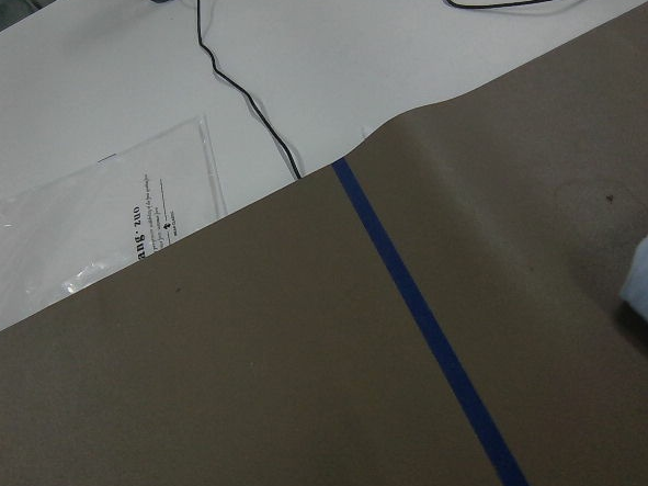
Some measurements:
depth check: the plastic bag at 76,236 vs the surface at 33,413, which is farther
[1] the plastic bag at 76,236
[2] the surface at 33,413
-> 1
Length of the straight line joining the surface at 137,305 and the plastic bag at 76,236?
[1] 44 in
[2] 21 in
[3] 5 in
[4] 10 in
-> 4
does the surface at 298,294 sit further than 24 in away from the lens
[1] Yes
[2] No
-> 2
